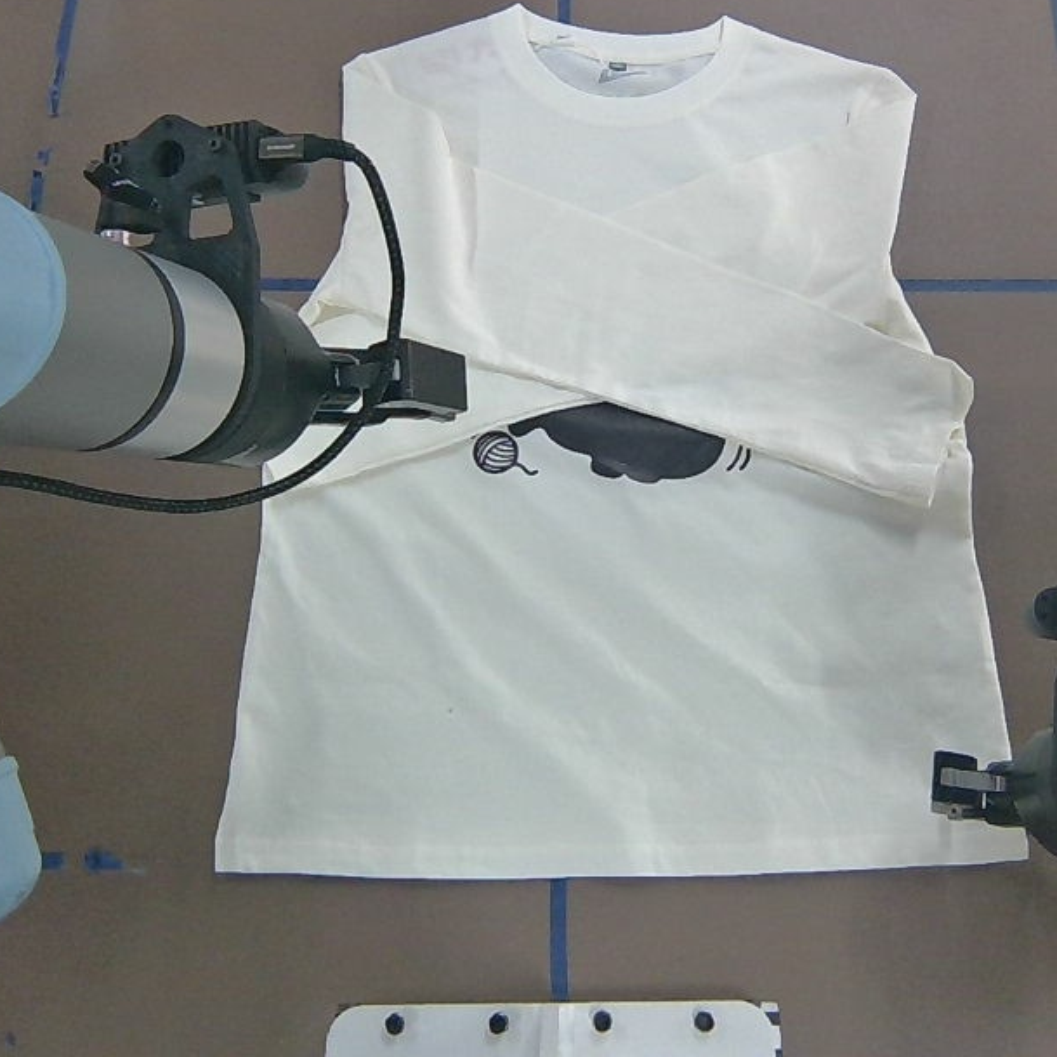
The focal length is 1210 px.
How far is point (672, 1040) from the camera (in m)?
0.708
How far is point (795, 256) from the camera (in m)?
0.893
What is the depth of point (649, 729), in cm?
78.3
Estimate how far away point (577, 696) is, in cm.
79.0
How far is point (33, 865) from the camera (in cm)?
41.4
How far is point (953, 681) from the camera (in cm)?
79.1
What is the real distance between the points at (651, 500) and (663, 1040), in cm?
33.2
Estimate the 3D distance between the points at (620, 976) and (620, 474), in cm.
31.8
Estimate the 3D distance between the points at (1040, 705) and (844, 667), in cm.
13.0
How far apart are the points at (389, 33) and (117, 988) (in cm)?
71.1
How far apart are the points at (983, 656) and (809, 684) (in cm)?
11.6
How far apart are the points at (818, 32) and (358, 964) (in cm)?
76.2
